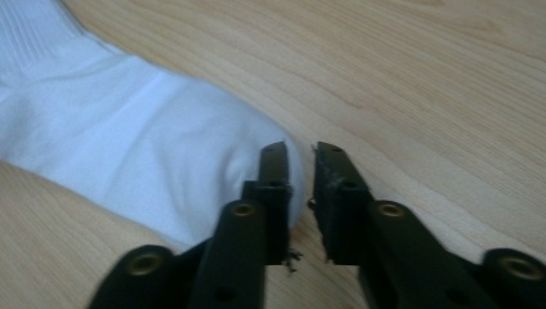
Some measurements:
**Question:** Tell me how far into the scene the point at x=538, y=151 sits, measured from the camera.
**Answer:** 0.145 meters or so.

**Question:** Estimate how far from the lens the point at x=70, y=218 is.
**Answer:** That's 0.145 meters.

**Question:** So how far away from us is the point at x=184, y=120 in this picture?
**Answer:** Roughly 0.146 meters.

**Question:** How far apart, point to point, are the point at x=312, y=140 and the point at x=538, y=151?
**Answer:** About 0.118 meters apart.

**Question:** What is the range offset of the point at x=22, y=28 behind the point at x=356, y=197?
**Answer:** 0.109 meters farther.

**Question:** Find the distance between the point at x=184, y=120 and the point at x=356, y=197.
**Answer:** My estimate is 0.103 meters.

